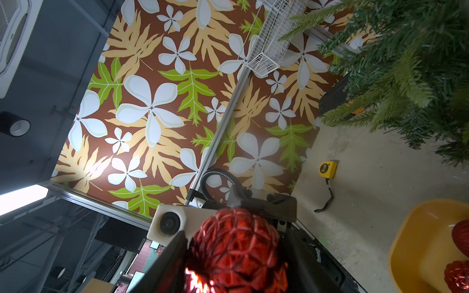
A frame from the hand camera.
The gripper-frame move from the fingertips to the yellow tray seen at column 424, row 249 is 34.2 centimetres right, 20.0 centimetres down and 12.7 centimetres forward.
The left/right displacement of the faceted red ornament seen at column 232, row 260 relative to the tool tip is 0.1 centimetres left.
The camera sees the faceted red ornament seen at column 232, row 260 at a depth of 8.1 centimetres.
